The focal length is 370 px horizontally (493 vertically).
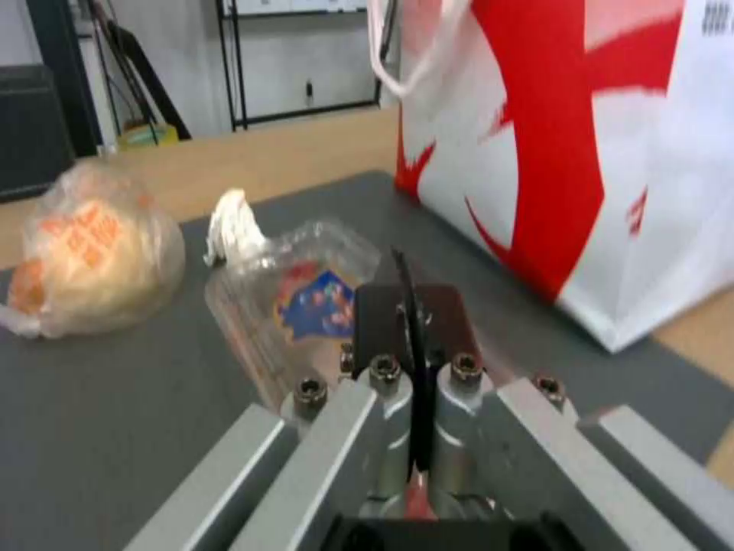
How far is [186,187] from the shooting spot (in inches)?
18.15

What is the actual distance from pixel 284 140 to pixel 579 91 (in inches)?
18.61

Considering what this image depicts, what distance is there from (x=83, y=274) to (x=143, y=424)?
0.091 metres

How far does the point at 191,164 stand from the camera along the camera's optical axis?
52.1cm

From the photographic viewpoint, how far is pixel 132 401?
21.9cm

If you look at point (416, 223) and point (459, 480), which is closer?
point (459, 480)

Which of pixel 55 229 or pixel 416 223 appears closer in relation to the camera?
pixel 55 229

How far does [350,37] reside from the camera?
3437 mm

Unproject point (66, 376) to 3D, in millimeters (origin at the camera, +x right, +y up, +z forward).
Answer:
(-187, -49, 231)

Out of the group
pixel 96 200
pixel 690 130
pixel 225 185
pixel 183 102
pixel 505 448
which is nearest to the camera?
pixel 505 448

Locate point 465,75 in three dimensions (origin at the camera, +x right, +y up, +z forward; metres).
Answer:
(0.074, 0.109, 0.271)

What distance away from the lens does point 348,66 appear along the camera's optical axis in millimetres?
3526

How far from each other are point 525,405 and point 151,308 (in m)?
0.272

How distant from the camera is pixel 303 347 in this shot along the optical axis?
0.196 meters

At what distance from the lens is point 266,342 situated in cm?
20.1

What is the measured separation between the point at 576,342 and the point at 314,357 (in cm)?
19.3

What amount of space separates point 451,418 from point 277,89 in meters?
3.438

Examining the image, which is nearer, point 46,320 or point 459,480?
point 459,480

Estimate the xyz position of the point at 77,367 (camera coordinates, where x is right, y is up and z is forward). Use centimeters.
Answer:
(-18.5, -4.5, 23.7)

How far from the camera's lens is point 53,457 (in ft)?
0.630

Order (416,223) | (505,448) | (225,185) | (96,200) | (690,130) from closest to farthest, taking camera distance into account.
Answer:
(505,448), (690,130), (96,200), (416,223), (225,185)

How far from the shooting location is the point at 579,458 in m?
0.065

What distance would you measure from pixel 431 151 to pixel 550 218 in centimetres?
12.5
